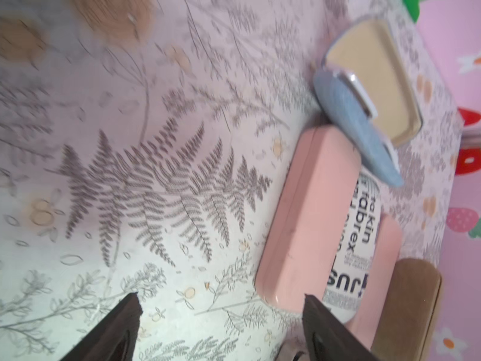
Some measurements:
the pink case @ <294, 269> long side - 155 mm
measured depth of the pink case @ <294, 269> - 170 mm
